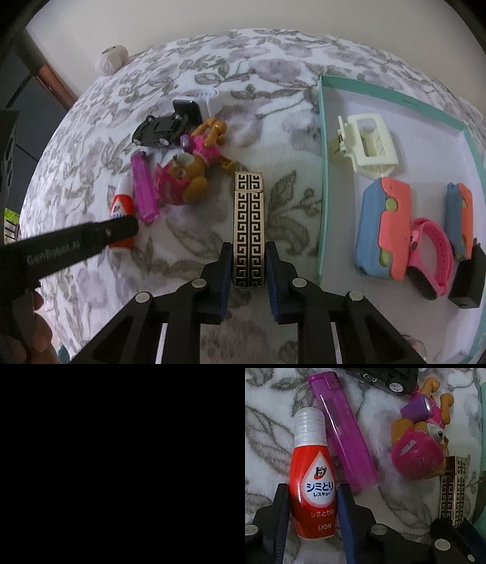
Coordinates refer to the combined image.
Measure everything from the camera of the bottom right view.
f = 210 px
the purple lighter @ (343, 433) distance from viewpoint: 131 mm.
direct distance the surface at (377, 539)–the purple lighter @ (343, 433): 73 mm.
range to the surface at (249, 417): 114 mm.
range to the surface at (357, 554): 75 mm.
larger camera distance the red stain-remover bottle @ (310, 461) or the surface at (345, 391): The surface at (345, 391).
